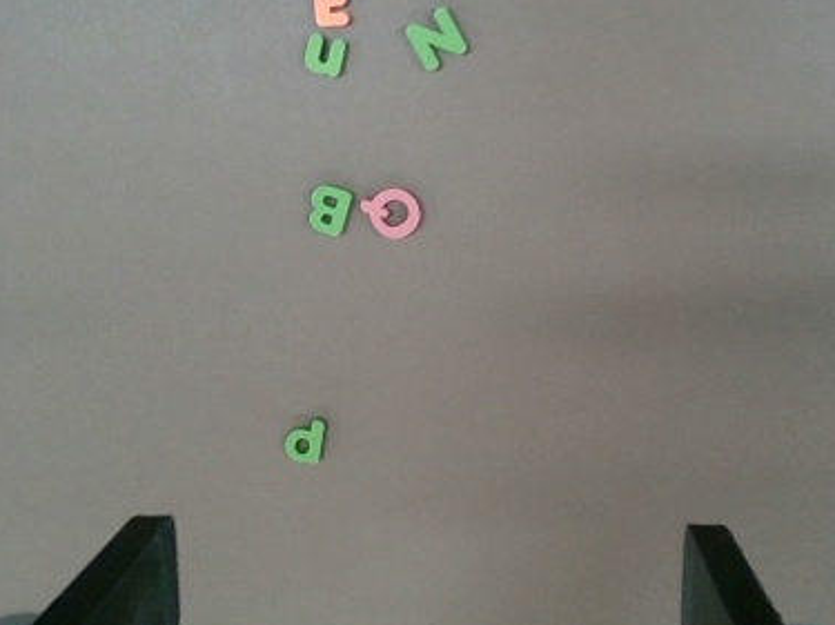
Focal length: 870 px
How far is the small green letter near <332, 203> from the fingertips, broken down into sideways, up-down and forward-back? 3.6 inches to the left, 2.0 inches up, 16.0 inches forward
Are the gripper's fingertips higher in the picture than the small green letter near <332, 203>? no
